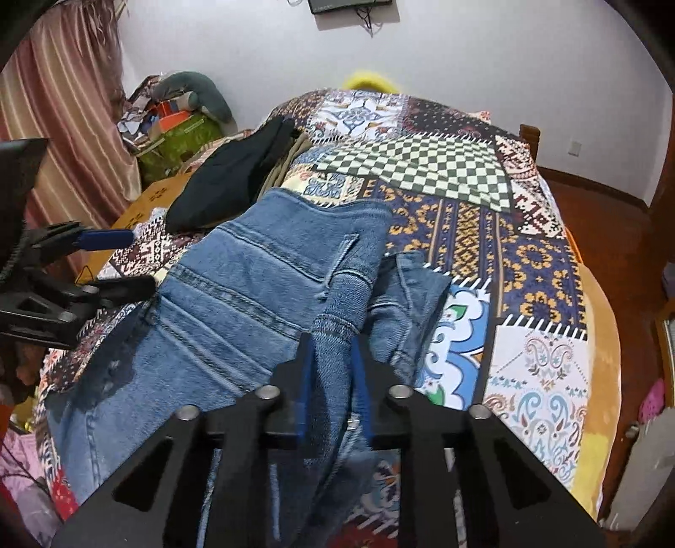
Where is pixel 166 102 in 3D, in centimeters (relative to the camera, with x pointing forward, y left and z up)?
(109.8, 103.1, 112.1)

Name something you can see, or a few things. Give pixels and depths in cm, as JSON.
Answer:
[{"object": "green bag", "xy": [177, 135], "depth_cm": 115.8}, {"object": "jeans", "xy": [253, 295], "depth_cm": 15.1}]

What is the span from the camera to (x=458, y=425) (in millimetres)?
63

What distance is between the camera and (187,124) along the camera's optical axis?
1.197 metres

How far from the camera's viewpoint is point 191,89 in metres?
1.101

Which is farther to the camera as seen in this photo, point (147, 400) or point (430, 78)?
point (430, 78)

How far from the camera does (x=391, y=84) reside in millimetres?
1020

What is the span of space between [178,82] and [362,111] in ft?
4.662

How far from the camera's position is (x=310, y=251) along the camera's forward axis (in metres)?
0.169

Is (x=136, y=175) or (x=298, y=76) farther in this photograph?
(x=136, y=175)

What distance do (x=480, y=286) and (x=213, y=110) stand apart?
1732 mm

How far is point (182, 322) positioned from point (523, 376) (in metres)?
0.234

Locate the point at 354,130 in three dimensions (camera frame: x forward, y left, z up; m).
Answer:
(0.473, -0.050, 0.311)

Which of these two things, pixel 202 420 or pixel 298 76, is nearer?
pixel 202 420

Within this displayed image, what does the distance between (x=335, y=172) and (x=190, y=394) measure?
12.09 inches

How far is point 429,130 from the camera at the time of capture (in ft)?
1.314

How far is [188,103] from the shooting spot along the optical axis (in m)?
1.136

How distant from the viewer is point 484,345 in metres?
0.171
